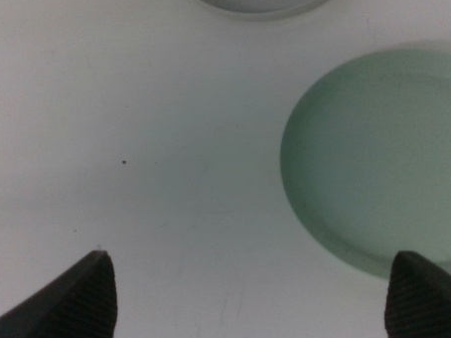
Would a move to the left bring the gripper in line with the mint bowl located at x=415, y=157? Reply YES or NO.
NO

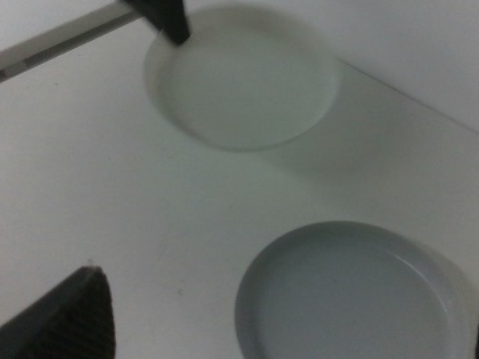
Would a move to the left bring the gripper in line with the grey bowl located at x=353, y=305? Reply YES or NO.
NO

